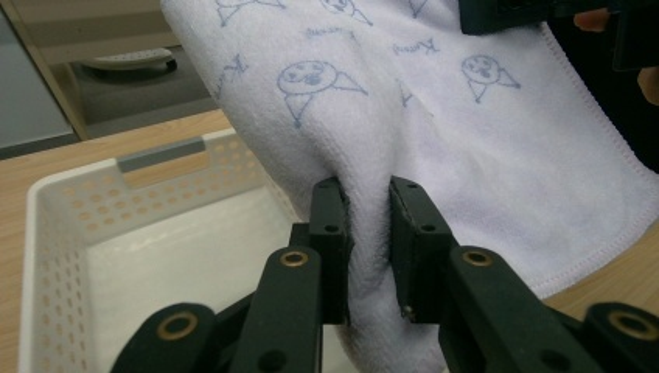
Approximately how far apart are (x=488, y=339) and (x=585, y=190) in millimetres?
137

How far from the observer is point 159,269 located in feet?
1.054

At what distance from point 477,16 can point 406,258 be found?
0.148 m

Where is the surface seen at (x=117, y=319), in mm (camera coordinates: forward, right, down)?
(285, -181, 113)

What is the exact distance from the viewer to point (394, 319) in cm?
9.0

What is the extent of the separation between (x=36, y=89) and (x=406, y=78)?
1.440 metres

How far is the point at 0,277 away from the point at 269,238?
0.245 m

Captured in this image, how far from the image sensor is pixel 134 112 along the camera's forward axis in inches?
58.37

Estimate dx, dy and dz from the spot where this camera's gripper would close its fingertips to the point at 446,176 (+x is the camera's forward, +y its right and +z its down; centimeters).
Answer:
(0.6, 3.1, -0.6)

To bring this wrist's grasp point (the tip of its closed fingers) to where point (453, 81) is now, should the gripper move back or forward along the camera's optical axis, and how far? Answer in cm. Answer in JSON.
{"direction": "forward", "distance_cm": 5.0}

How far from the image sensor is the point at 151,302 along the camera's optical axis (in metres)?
0.298

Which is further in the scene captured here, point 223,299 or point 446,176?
point 223,299

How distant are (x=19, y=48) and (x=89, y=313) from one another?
120.2 cm

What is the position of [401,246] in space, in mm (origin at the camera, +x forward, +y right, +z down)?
(85, 18, 15)

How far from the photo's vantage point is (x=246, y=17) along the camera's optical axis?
11.8cm

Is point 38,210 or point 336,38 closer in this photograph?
point 336,38

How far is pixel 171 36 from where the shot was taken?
1280 millimetres

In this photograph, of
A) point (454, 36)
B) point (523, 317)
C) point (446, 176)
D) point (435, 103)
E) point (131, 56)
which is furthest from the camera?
point (131, 56)

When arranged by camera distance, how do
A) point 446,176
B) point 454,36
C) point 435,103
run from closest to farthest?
point 446,176, point 435,103, point 454,36

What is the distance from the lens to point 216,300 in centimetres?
30.3

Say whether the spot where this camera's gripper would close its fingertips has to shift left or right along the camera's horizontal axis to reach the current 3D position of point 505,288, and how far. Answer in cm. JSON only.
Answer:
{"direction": "right", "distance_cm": 2.2}

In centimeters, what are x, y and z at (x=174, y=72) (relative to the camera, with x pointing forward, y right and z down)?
(175.4, -81.0, -59.9)

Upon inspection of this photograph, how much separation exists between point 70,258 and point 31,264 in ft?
0.210

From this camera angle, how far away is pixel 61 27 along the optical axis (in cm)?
108.5

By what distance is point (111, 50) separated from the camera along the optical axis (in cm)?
120.0

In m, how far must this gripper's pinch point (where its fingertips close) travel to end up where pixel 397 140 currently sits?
0.021
